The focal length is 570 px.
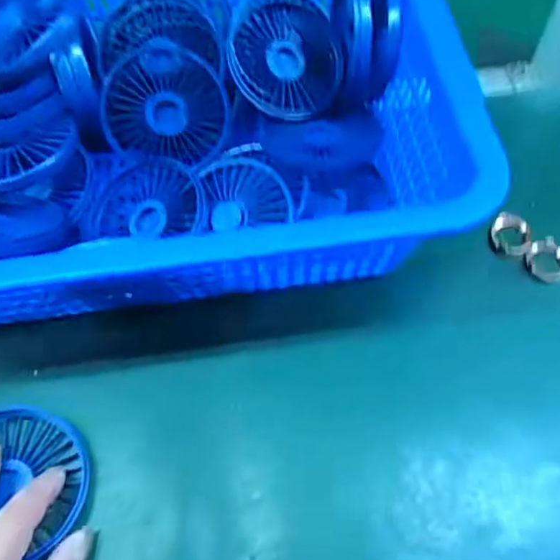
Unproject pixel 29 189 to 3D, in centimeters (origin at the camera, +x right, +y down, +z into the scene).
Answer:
(-17.6, -6.3, 40.3)

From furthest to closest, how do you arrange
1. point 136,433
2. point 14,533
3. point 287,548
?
point 136,433, point 287,548, point 14,533

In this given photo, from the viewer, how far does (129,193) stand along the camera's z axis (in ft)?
1.392

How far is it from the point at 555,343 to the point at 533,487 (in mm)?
92

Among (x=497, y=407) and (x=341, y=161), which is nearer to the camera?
(x=497, y=407)

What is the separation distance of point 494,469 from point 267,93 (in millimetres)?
297

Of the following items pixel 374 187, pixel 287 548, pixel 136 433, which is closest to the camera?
pixel 287 548

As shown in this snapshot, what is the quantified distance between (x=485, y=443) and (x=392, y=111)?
226mm

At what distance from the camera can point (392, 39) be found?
38.1 centimetres

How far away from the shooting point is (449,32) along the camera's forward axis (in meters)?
0.338

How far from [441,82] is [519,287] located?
146 millimetres

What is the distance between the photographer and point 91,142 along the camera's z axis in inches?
16.12

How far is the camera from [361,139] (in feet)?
1.347

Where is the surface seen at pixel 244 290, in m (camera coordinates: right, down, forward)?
(-0.023, 0.007, 0.378)

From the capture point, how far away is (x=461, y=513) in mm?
317

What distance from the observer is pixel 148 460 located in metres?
0.349

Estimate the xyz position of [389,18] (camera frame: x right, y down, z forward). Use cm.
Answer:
(7.3, -17.3, 37.6)

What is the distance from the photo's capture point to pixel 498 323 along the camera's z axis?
1.212 ft

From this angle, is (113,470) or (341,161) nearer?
(113,470)

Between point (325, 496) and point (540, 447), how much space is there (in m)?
0.130

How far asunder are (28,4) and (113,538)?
354 millimetres

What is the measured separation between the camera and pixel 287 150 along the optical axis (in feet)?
1.380

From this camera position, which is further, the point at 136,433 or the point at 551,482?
the point at 136,433
